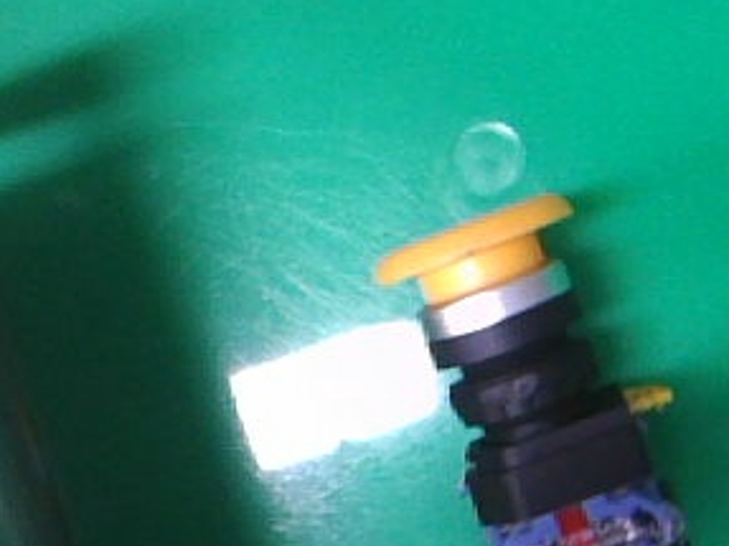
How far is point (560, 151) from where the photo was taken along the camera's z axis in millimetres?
244

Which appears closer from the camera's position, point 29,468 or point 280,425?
point 29,468

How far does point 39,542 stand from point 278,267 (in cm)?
7.8

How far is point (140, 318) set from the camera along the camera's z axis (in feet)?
0.836

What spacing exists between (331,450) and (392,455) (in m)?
0.012

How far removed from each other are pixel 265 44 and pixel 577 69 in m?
0.062

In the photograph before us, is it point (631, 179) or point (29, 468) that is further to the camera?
point (631, 179)

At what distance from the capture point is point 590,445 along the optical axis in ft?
0.688

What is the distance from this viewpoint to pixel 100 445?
0.835 ft

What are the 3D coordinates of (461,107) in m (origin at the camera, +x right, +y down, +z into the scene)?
(0.019, -0.033, 0.249)

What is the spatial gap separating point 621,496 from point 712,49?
9.0 centimetres

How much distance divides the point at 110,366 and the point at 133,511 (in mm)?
29

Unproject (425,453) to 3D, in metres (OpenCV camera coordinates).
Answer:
(0.012, 0.036, 0.248)

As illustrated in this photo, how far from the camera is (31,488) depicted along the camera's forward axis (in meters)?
0.198

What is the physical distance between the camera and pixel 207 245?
0.834 feet

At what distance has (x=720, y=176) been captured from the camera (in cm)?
23.9

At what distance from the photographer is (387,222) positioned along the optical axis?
0.250 m

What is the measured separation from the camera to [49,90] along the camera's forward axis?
0.847ft

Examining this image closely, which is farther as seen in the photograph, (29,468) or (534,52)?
(534,52)

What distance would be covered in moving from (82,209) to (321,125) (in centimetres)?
5.1

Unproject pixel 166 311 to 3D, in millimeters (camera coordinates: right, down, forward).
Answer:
(-40, 8, 254)
